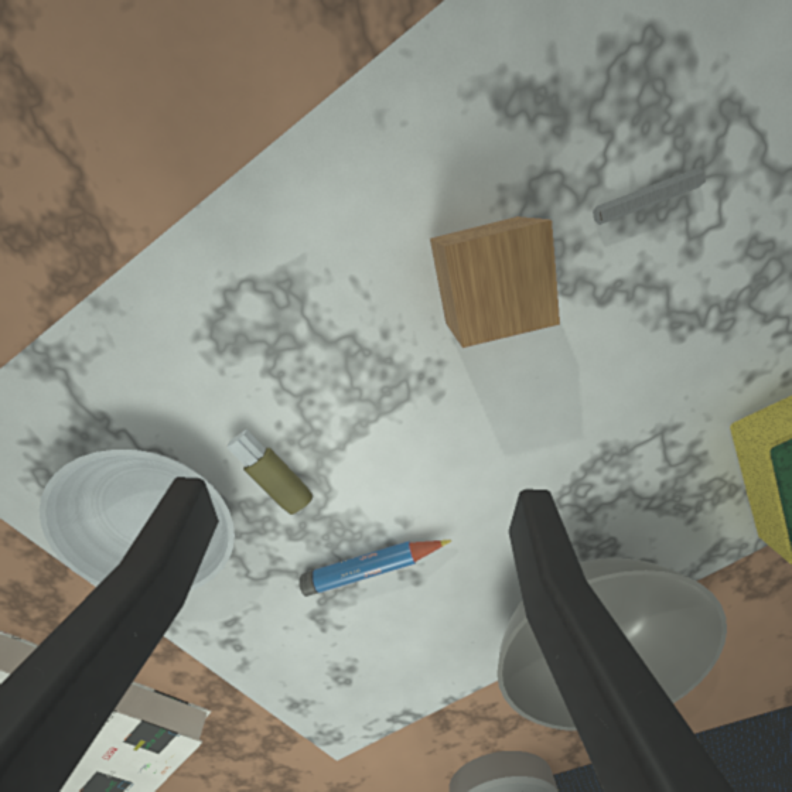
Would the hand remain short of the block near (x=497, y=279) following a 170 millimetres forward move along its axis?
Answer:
no
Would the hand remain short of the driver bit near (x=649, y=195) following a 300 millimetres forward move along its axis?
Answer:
no
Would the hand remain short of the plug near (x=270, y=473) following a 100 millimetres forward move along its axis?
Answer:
no
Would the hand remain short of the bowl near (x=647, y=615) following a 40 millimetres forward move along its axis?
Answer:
yes
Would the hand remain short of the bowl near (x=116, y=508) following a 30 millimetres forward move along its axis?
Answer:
yes
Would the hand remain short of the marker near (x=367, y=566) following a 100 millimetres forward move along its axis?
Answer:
no
